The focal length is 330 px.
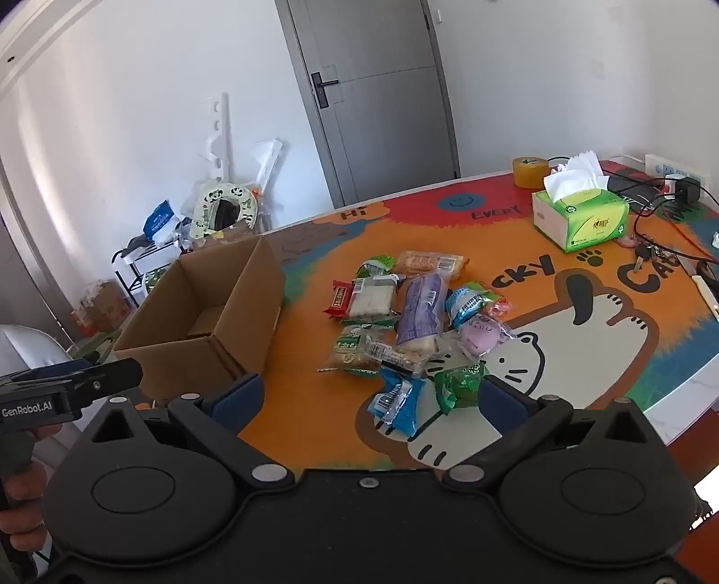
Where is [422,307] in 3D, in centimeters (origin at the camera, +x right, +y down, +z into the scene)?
(5.2, 1.1, 33.5)

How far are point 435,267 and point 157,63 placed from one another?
210.6 centimetres

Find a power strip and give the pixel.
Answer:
(674, 168)

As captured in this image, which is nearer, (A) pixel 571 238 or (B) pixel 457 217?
(A) pixel 571 238

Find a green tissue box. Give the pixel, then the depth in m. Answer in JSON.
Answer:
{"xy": [584, 215], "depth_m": 0.367}

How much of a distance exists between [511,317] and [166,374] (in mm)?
370

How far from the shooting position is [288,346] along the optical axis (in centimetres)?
38.4

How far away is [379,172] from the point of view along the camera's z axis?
1.992 m

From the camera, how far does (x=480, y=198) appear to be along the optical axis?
59.7 cm

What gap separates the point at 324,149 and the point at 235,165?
21.55 inches

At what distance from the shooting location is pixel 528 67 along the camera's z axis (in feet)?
2.960

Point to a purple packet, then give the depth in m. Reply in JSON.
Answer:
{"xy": [420, 310], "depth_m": 0.332}

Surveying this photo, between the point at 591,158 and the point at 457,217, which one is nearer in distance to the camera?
the point at 591,158

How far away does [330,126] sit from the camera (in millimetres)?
1777

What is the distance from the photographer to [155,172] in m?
1.701

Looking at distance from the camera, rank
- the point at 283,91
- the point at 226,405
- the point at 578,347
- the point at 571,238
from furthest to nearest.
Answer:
the point at 283,91
the point at 571,238
the point at 578,347
the point at 226,405

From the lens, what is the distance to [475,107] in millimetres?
1469

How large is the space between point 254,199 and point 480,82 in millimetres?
1296

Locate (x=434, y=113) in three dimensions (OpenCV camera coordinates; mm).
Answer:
(398, -1125, 1819)

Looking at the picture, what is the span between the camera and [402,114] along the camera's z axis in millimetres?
1798
